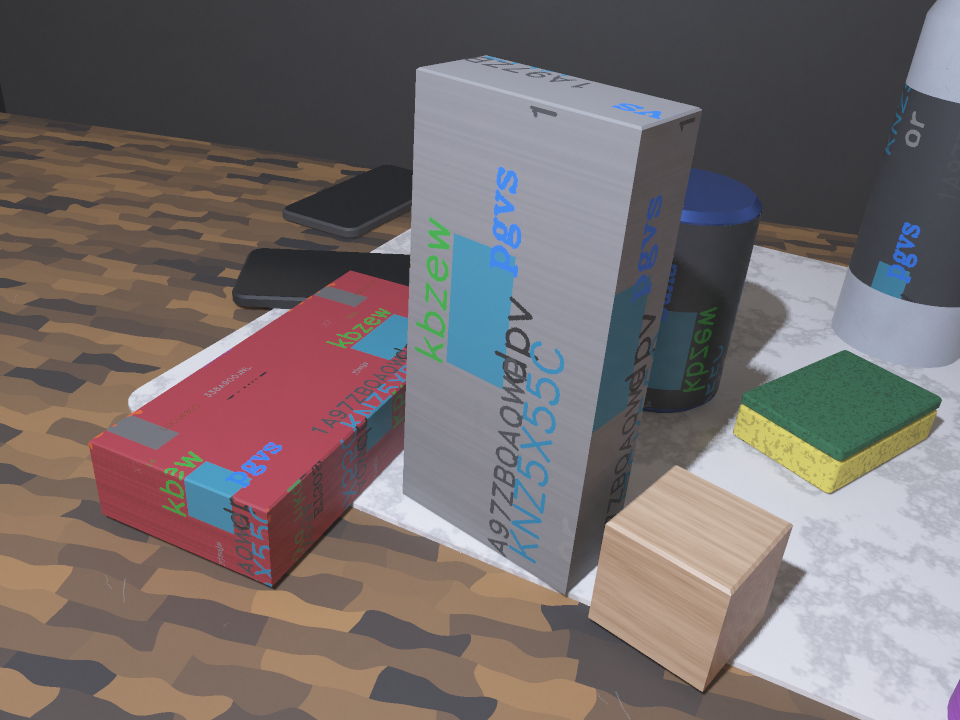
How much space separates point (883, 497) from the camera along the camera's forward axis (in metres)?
0.404

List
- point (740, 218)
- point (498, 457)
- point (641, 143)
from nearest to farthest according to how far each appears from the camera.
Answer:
point (641, 143) → point (498, 457) → point (740, 218)

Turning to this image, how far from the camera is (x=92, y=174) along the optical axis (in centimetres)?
70.0

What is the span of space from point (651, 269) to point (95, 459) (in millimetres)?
224

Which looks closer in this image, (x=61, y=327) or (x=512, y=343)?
(x=512, y=343)

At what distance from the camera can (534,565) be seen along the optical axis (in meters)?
0.341

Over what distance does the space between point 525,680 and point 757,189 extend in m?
0.738

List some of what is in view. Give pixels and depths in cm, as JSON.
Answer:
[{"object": "box", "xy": [535, 300], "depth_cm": 29.2}]

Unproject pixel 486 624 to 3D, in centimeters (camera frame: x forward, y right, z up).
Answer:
(32.5, 0.2, -9.8)

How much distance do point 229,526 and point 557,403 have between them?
130 millimetres

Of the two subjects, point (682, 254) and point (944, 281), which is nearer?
point (682, 254)

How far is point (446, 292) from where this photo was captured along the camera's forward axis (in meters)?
0.318

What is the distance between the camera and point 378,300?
45.7cm

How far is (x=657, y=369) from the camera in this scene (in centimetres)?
43.5

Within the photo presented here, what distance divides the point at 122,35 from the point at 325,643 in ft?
2.963

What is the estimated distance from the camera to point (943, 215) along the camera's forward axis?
1.542 ft

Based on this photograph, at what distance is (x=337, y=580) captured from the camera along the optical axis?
1.110 ft

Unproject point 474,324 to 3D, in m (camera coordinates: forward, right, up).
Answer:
(0.315, -0.002, 0.013)
